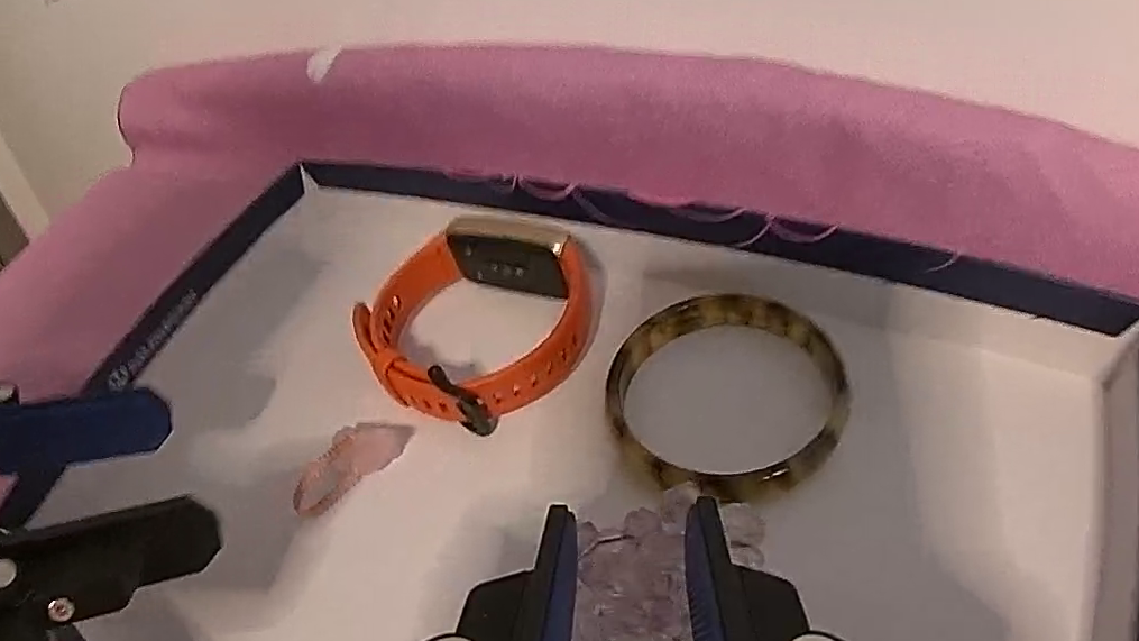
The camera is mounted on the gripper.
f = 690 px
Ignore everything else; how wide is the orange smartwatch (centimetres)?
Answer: For the orange smartwatch, the width is 6.6 centimetres.
